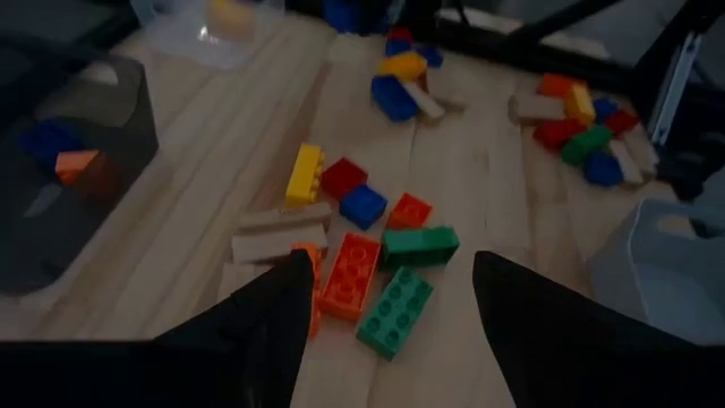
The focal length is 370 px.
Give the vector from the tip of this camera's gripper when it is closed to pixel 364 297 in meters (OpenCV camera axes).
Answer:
(-0.011, 0.048, 0.167)

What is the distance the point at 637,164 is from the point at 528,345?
50.8 cm

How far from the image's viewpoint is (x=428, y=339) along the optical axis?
11.30 inches

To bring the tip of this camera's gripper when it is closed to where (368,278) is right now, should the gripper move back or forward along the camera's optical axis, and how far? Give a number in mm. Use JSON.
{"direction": "forward", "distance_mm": 180}

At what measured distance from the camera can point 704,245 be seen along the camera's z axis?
0.336 m

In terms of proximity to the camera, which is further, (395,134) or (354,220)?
(395,134)

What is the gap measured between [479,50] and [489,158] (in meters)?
0.236

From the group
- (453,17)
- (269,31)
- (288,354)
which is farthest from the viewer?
(453,17)

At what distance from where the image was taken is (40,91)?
351 millimetres

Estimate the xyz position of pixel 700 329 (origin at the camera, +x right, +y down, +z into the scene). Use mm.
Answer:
(304, 110, 329)

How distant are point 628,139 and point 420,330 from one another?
1.419ft

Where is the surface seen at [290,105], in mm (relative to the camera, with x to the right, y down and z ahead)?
(-89, -122, 439)

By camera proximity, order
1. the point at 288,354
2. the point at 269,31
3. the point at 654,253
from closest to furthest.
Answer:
the point at 288,354 → the point at 654,253 → the point at 269,31

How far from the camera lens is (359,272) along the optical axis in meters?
0.289

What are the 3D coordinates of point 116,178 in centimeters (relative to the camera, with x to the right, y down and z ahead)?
(-21.0, -2.5, 30.6)

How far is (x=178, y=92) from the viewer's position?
0.422m

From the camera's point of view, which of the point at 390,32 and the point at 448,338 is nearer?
the point at 448,338

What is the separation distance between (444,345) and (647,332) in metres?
0.242

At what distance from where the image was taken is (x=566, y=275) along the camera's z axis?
34.7 centimetres

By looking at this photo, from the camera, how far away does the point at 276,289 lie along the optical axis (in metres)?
0.078

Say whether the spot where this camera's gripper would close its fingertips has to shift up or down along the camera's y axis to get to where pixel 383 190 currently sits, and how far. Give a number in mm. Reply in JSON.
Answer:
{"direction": "up", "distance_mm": 36}

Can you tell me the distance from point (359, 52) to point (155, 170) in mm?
333

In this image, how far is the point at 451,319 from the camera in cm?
30.1

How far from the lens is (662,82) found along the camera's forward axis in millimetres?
535

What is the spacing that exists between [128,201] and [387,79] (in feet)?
1.049

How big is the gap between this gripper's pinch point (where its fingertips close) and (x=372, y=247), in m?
0.198

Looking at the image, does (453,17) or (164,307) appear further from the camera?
(453,17)
